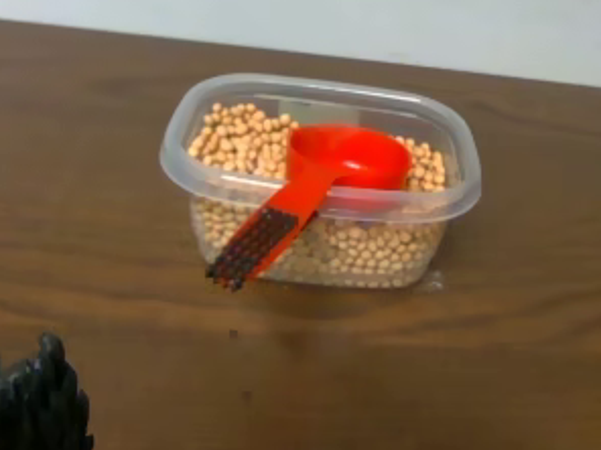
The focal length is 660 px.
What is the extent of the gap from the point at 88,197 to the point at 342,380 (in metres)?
0.194

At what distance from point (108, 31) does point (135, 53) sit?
0.160ft

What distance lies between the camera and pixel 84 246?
37.0 cm

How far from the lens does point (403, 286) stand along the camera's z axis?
35.6 cm

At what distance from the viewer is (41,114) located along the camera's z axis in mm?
481

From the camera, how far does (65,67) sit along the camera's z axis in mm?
544

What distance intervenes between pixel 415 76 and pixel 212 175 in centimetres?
33.8

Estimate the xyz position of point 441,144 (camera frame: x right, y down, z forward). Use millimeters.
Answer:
(82, -46, 371)

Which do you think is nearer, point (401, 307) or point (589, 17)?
point (401, 307)

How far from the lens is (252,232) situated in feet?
0.847

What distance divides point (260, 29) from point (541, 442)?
434 mm

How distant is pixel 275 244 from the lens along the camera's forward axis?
251 mm

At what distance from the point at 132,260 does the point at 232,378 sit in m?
0.096

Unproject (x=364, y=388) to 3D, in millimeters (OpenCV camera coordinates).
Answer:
(30, 73, 302)

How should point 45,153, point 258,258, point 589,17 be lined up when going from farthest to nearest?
1. point 589,17
2. point 45,153
3. point 258,258

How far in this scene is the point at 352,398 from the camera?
0.298 m

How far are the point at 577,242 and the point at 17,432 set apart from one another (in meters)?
0.372

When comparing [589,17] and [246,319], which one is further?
[589,17]

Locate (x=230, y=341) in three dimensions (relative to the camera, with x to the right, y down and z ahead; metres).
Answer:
(-0.031, 0.054, 0.322)

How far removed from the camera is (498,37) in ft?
1.922

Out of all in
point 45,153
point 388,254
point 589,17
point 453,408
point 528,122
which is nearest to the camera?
point 453,408

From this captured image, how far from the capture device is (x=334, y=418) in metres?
0.289

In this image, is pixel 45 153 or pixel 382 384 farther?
pixel 45 153
